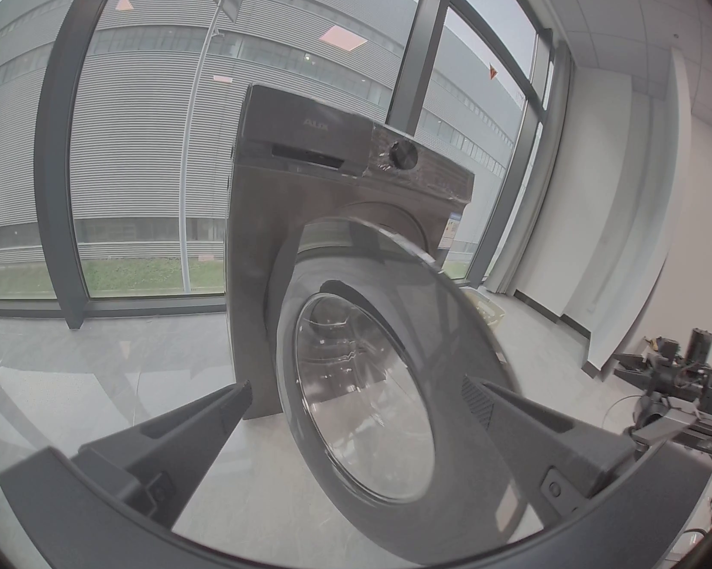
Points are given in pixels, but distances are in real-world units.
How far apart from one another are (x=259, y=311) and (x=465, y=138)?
1.62 metres

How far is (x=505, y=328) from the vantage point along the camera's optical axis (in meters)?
1.55

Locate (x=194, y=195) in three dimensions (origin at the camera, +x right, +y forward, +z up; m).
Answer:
(-0.653, 0.732, 0.354)

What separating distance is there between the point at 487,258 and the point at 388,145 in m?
2.07

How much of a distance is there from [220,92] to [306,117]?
700 mm

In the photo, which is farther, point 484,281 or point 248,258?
point 484,281

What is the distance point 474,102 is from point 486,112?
17.8 centimetres

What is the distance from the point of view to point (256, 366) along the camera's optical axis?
48.4cm

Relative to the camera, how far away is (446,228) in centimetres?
57.3

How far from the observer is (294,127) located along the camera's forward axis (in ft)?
0.89

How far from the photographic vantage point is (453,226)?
585 millimetres

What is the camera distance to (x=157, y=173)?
0.61 m

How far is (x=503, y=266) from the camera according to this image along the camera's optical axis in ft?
6.72

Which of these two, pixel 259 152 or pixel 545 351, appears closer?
pixel 259 152

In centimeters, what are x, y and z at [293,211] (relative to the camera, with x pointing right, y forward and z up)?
(-10.3, 34.6, 12.0)

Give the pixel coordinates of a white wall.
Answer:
[628, 201]

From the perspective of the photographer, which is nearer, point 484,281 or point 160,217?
point 160,217

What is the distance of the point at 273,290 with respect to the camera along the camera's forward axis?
373mm
